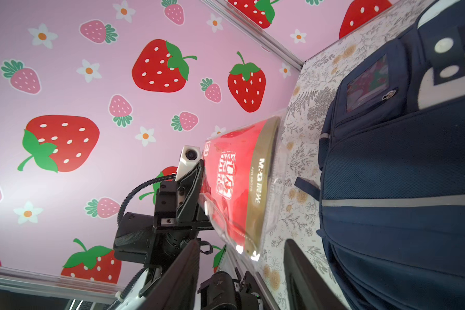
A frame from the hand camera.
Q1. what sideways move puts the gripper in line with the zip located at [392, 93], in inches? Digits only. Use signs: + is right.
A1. +8.8

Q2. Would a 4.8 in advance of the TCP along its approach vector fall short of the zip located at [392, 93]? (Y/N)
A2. Y

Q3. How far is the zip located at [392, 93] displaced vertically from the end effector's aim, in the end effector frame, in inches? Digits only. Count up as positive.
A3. +1.7

